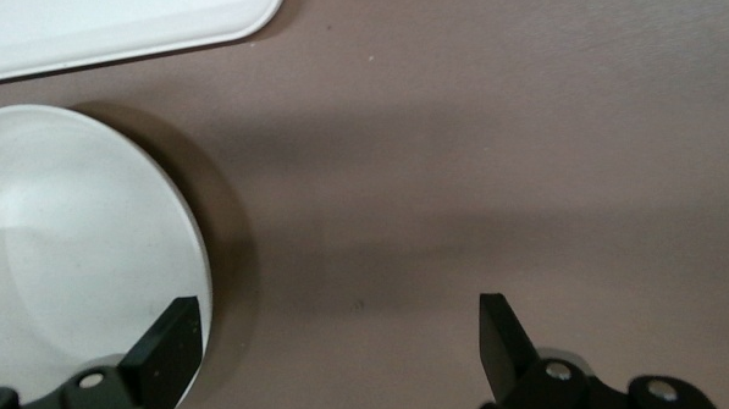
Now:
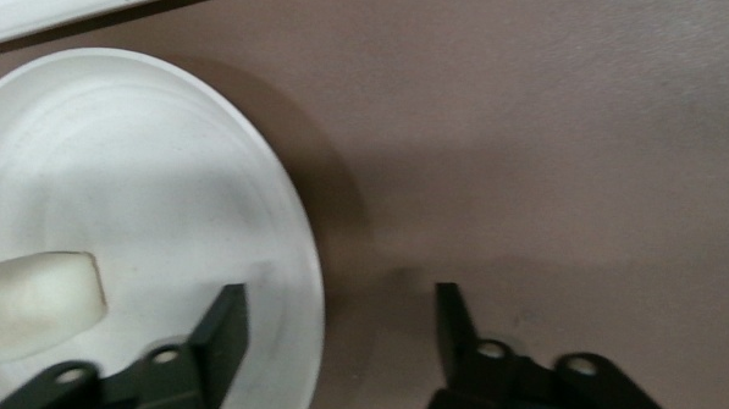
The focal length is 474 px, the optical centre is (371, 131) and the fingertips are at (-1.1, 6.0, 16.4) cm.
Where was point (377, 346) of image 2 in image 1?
[259, 323]
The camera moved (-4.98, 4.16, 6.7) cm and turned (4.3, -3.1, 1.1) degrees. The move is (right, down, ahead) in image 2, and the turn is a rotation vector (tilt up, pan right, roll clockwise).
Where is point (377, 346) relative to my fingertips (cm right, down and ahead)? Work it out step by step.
Same point in image 1: (259, 323)
Lens distortion: small
Without the rotation = (259, 323) rotated by (-4.3, 3.1, -1.1) degrees = (287, 365)
Disparity in x = 287 - 377 = -90 px
Pixels from centre = 287 - 371 = -84 px
Depth = (focal length * move right - pixels from centre * move ahead) / disparity = (474 * (-4.98) - (-84) * 6.7) / (-90) = (-2360.52 - (-562.8)) / (-90) = -1797.72 / (-90) = 20.0 cm
Right of the camera = (x - centre x) * depth / focal length = (377 - 371) * 20.0 / 474 = 0.3 cm
Down from the camera = (y - centre y) * depth / focal length = (346 - 131) * 20.0 / 474 = 9.1 cm
From the fingertips = (right, down, depth) - fingertips = (0.3, 9.1, 20.0) - (-1.1, 6.0, 16.4) = (1.4, 3.1, 3.6) cm
Would the fingertips close on that exact spot? no
